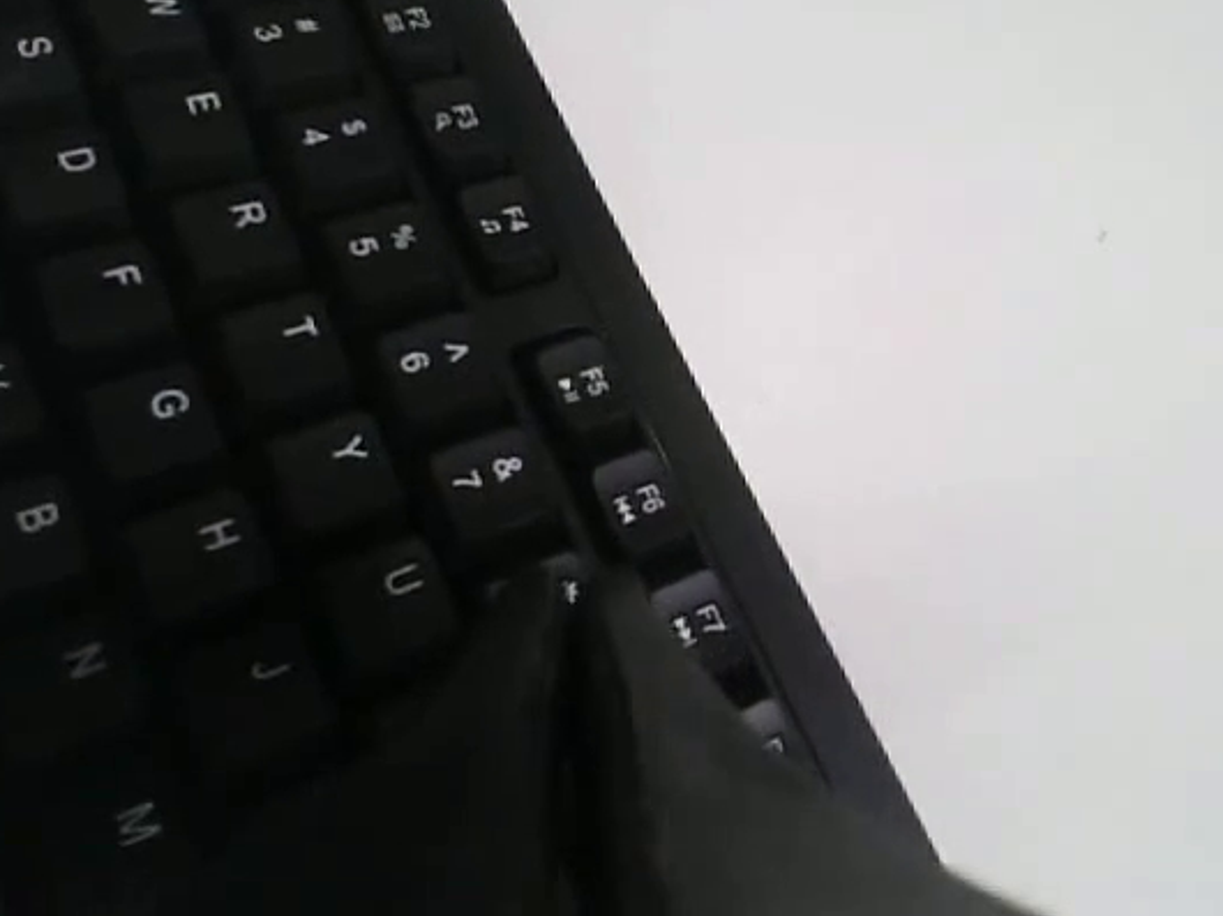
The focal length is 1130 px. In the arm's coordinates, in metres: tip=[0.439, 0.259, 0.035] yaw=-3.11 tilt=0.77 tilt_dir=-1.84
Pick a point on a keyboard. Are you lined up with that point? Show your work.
Keyboard: pixel (243, 321)
Spot straight below the gripper: (500, 732)
Offset right in the picture ≈ -0.038 m
Offset up in the picture ≈ 0.052 m
Picture right, in the arm's axes = (cos(yaw), sin(yaw)) = (cos(-3.11), sin(-3.11)) = (-1.000, -0.032)
Picture up, in the arm's axes = (-sin(yaw), cos(yaw)) = (0.032, -1.000)
Move = offset right × picture right + offset up × picture up = -0.038 × (-1.000, -0.032) + 0.052 × (0.032, -1.000) = (0.040, -0.051) m
New position = tip + move = (0.439, 0.259) + (0.040, -0.051) = (0.479, 0.208) m
Length of the move = √(0.040² + (-0.051)²) = 0.065 m
Lined up (within 0.02 m)? 0.065 ≥ 0.02, so no
